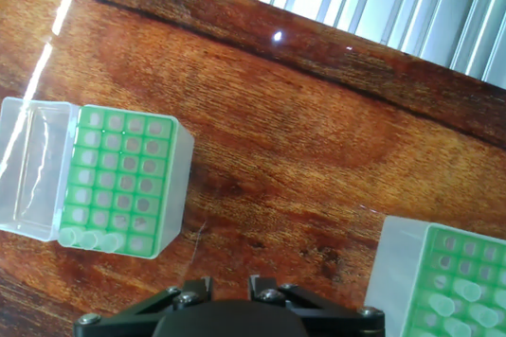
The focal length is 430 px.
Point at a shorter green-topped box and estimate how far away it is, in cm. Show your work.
Pixel: (132, 152)
Edges: (116, 252), (137, 111)
Size in the image = √((137 − 116)² + (252 − 111)²) = 143 px
Physical size ≈ 12.1 cm
Distance = focal length × physical size / size in the image = 430 × 12.1 / 143 = 36.4 cm
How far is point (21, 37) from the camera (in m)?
0.512
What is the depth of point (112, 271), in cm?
50.4
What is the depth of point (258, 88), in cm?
50.5
